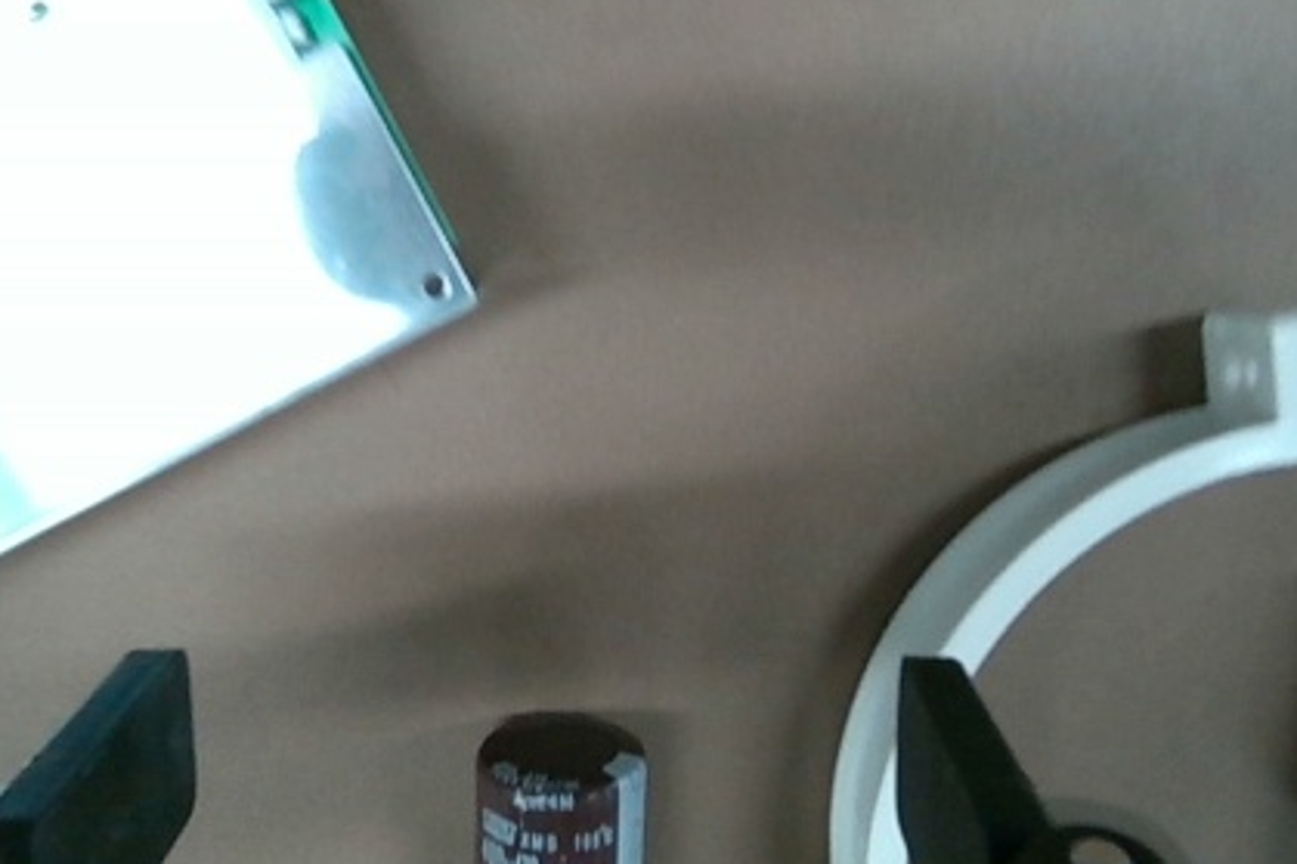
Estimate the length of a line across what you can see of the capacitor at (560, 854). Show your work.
Real size ≈ 2.9 cm
Edges: (473, 853), (643, 856)
Size in the image = sqrt((643 - 473)^2 + (856 - 853)^2) = 170 px
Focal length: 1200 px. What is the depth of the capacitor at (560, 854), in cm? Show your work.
Distance from the camera = focal length * real size / size in the image = 1200 * 2.9 / 170 = 20.5 cm
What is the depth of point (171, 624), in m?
0.218
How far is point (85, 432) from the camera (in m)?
0.177
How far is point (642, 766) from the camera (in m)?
0.207
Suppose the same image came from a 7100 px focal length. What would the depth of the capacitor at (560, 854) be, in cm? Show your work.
Distance from the camera = focal length * real size / size in the image = 7100 * 2.9 / 170 = 121.1 cm
